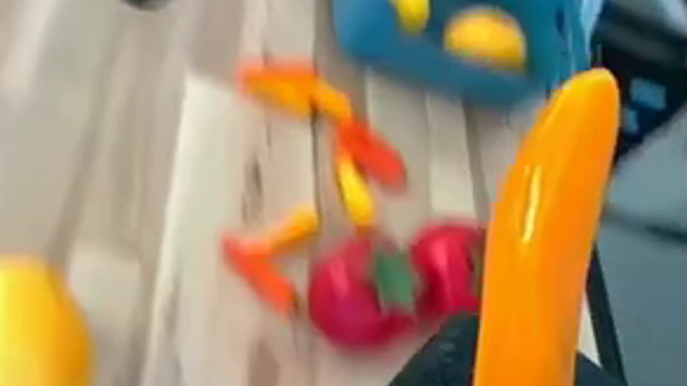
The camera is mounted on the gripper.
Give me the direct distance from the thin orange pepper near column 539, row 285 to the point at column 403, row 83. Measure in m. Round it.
0.55 m
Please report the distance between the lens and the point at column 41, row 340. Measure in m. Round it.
0.34 m
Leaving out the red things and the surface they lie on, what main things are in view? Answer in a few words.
Blue bin, yellow objects, orange objects
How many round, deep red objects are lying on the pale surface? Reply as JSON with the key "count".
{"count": 2}
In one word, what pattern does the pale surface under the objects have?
Woodgrain
